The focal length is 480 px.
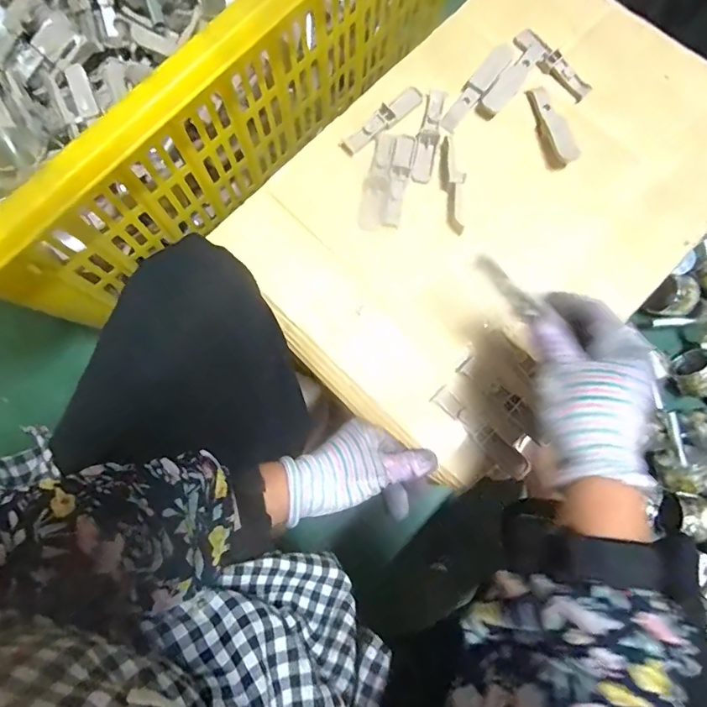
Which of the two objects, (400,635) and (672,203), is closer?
(672,203)

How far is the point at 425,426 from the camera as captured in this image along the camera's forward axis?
429 millimetres

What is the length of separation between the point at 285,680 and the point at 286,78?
0.566 meters

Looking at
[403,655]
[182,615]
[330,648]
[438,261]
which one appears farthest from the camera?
[403,655]

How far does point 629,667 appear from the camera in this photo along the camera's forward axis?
232mm

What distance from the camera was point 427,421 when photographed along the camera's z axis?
43.0 cm

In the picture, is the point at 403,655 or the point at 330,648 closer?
the point at 330,648

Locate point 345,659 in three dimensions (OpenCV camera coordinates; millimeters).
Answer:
(-6, 240, 376)

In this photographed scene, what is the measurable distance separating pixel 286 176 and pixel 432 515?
49.7cm

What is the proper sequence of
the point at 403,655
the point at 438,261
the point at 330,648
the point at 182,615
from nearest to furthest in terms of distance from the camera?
the point at 182,615 < the point at 330,648 < the point at 438,261 < the point at 403,655

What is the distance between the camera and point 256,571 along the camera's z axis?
0.399m

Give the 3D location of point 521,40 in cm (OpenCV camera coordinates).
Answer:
(17.3, -32.4, 49.5)

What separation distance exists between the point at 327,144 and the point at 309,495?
340 millimetres

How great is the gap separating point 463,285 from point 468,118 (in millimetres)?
179

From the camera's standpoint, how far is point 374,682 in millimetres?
364

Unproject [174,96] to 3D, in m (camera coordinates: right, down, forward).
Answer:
(-0.146, -0.209, 0.390)

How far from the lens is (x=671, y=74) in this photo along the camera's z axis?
49.3 centimetres

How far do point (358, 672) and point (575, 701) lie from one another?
0.616 ft

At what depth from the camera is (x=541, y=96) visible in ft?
1.597

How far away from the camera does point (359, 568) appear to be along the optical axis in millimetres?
683

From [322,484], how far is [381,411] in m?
0.092

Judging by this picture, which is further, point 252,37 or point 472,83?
point 472,83

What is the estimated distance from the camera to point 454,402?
0.426 metres
